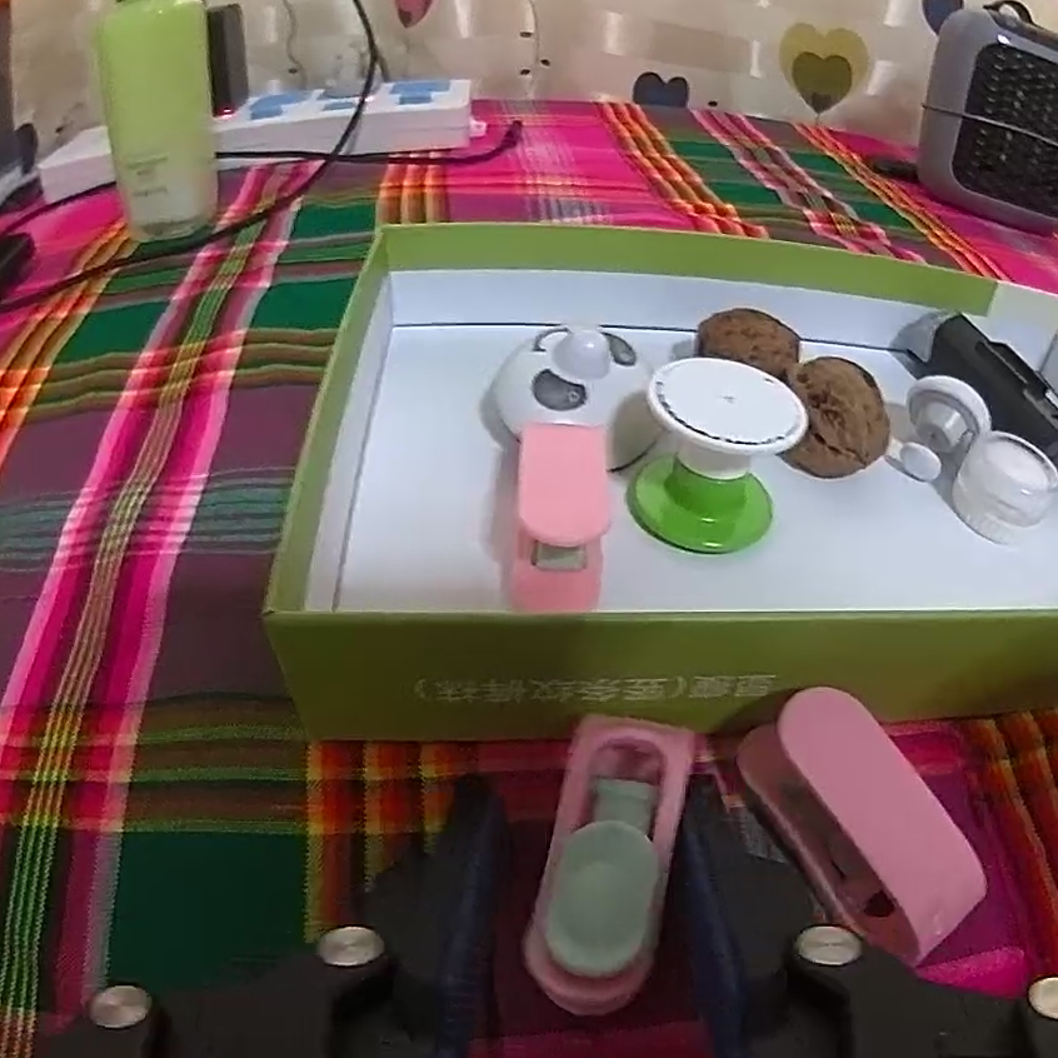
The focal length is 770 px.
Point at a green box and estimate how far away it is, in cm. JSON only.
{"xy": [367, 675], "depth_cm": 11.5}
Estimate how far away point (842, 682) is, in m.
0.128
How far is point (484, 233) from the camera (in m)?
0.200
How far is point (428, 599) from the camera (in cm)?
15.4
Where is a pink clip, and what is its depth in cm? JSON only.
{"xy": [887, 861], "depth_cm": 10.5}
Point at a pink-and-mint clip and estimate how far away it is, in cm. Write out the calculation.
Position in the image: (560, 467)
Edge pixels: (515, 515), (610, 522)
Apparent span = sqrt((610 - 515)**2 + (522 - 515)**2) = 95 px
Physical span ~ 1.7 cm
Depth = focal length * physical span / apparent span = 770 * 1.7 / 95 = 13.8 cm
